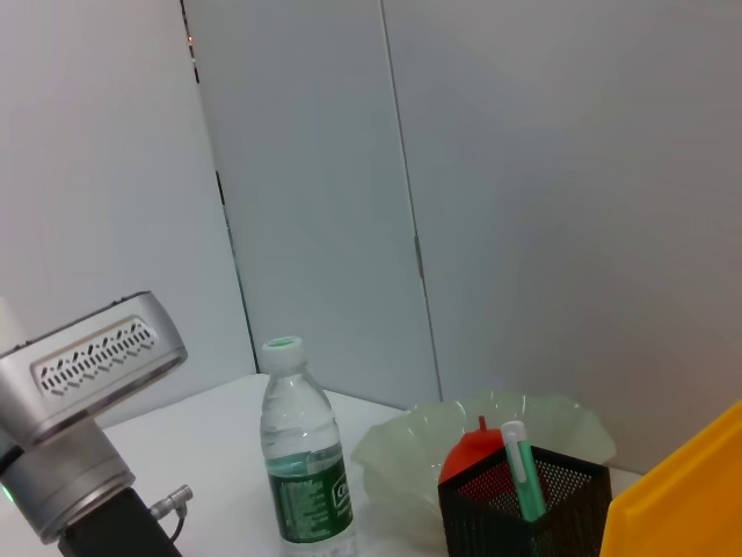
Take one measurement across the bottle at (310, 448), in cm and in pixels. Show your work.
True size ≈ 5.7 cm
Opposite edges: (264, 456), (340, 443)
Size in the image = √((340 − 264)² + (456 − 443)²) = 77 px
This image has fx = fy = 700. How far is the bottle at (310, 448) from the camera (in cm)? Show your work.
Depth = focal length × true size / size in the image = 700 × 5.7 / 77 = 51.8 cm
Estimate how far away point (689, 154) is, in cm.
50.5
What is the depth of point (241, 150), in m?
0.968
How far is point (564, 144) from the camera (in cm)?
58.1
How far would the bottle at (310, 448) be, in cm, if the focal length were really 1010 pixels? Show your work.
Depth = focal length × true size / size in the image = 1010 × 5.7 / 77 = 74.8 cm
